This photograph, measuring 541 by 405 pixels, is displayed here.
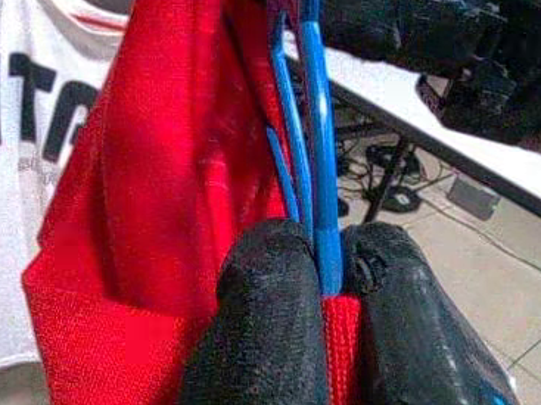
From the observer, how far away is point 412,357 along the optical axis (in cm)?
6.3

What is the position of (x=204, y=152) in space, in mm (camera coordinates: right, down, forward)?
(-16, -12, 144)

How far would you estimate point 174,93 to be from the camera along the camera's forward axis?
0.456 feet

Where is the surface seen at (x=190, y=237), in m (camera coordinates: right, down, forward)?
(-0.019, 0.008, 0.141)

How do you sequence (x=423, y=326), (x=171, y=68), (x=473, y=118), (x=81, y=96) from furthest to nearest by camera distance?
(x=81, y=96) → (x=473, y=118) → (x=171, y=68) → (x=423, y=326)

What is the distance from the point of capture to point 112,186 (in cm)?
14.3

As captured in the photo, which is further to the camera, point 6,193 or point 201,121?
point 6,193

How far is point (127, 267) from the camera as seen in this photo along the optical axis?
0.142 m

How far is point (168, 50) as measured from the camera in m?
0.138

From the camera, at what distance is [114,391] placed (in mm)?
109

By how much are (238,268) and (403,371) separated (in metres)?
0.024

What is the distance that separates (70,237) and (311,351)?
101 mm

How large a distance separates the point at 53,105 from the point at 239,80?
0.597 metres

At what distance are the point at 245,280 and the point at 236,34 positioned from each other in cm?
8.8

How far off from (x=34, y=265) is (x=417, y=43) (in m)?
0.115

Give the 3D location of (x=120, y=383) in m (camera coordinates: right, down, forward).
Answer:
(-0.028, 0.033, 0.110)

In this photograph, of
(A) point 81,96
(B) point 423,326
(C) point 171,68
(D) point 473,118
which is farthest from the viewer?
(A) point 81,96

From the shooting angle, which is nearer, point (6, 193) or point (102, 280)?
point (102, 280)

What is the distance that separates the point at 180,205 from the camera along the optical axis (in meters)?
0.140

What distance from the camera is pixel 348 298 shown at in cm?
7.6

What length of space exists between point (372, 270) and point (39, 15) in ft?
2.169

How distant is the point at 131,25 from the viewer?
0.142m

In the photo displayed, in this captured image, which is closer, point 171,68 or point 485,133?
point 171,68
